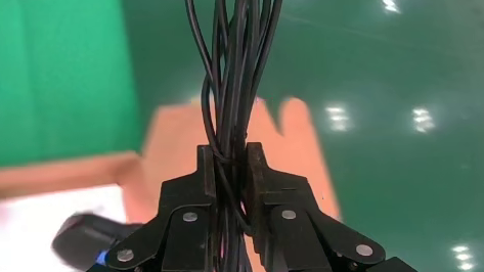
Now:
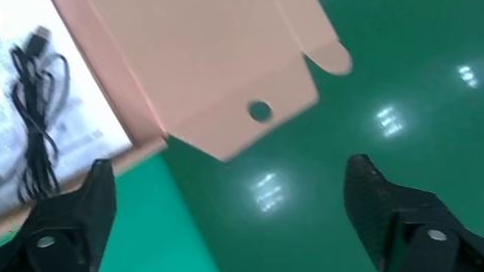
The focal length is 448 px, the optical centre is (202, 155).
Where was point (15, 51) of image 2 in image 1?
out of view
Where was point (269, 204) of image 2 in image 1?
out of view
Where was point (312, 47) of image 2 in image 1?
out of view
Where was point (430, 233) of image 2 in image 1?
on the gripper
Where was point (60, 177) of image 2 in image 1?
out of view
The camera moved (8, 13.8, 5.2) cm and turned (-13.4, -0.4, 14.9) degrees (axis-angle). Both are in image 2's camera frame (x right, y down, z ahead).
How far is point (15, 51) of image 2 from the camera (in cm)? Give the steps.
In image 1: out of view, so can't triangulate
Depth ≈ 38.1 cm
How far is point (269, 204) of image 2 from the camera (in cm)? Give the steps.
In image 1: out of view, so can't triangulate
Depth ≈ 47.9 cm
